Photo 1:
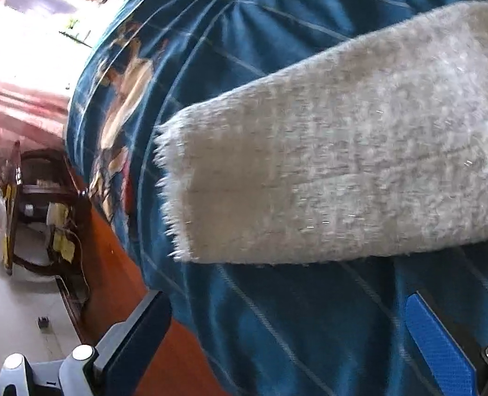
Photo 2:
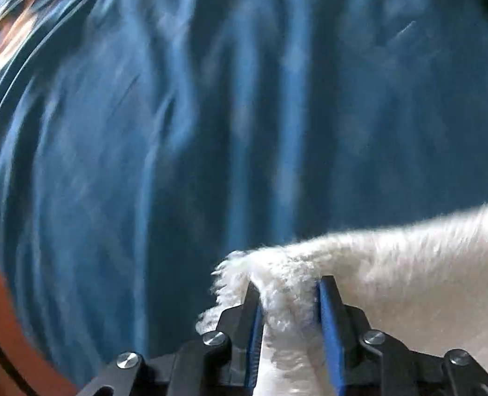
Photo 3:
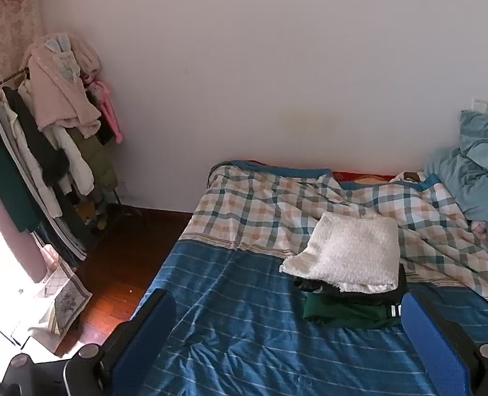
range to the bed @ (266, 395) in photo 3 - 25.4 inches.
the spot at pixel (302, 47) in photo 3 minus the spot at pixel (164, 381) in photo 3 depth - 17.4 inches.
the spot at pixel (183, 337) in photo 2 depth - 6.9 inches.
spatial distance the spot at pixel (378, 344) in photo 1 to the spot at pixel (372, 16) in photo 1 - 9.5 inches.
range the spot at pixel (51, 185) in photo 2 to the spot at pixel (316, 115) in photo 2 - 8.6 inches.
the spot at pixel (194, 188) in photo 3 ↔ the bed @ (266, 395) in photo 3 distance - 57.1 inches.
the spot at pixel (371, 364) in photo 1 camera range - 5.7 inches.
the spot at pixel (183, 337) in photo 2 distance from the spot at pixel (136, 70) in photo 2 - 8.1 inches.
